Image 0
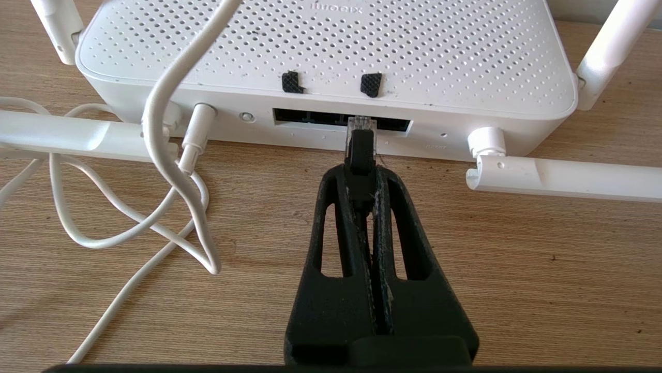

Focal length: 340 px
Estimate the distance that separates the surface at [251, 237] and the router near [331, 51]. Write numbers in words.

Nine centimetres

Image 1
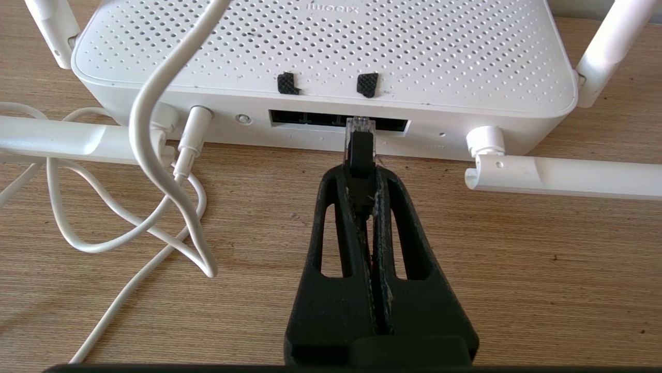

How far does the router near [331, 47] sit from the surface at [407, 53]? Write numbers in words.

Four centimetres

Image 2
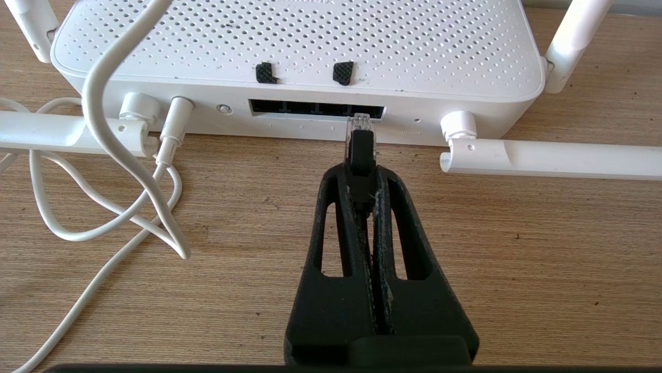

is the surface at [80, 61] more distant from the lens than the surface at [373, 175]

Yep

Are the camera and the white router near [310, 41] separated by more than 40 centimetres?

Nope

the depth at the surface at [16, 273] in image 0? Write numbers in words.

Fourteen centimetres

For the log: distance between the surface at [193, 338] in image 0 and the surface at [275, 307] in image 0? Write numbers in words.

Three centimetres

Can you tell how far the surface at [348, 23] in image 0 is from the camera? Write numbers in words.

Sixteen centimetres

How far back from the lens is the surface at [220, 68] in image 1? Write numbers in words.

Fifteen centimetres

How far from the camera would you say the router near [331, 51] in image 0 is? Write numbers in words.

Fifteen centimetres

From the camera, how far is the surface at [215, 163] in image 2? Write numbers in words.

Seventeen centimetres

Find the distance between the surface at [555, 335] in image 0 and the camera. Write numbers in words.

Thirteen centimetres

